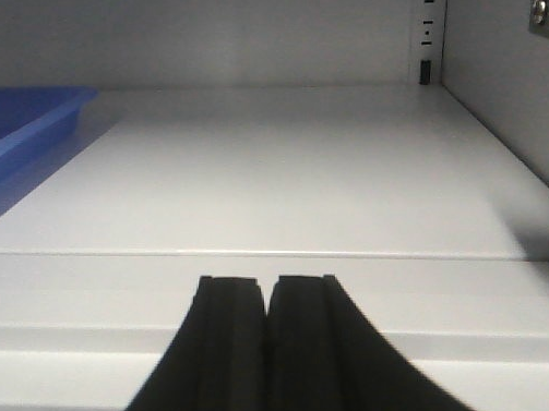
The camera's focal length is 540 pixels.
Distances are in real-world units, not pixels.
Q1. Work out how far point (487,56) is from point (345,351).
A1. 0.379 m

Q2. Need depth of point (15,283) from the camera.
A2. 0.236 m

Q3. i need the depth for point (484,277)
A3. 0.227 m

Q4. In this image, is point (345,351) over 0.054 m away from the camera? True or false?
A4. true

Q5. Which object lies further away from the lens, point (533,129) or point (487,56)?
A5. point (487,56)

Q6. Depth estimate for point (14,226), please.
A6. 0.283 m

Q7. Tell me the distance from the viewpoint to point (217,17).
A7. 0.551 m

